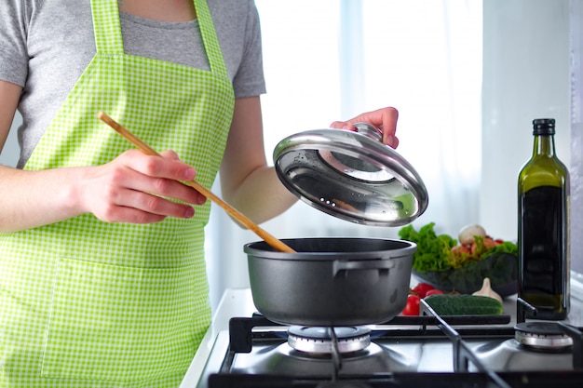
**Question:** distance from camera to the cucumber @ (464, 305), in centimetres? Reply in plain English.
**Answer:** 153 cm.

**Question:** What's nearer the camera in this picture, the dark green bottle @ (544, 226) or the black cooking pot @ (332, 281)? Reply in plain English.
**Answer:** The black cooking pot is in front.

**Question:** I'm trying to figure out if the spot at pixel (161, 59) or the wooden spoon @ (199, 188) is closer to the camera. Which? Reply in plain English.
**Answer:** Should be the wooden spoon @ (199, 188).

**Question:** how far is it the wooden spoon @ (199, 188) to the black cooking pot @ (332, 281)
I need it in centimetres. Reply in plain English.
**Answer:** My estimate is 20 cm.

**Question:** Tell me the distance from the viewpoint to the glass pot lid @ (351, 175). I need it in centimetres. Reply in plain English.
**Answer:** Roughly 140 cm.

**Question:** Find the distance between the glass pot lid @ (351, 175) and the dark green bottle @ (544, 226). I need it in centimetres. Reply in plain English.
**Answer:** Around 32 cm.

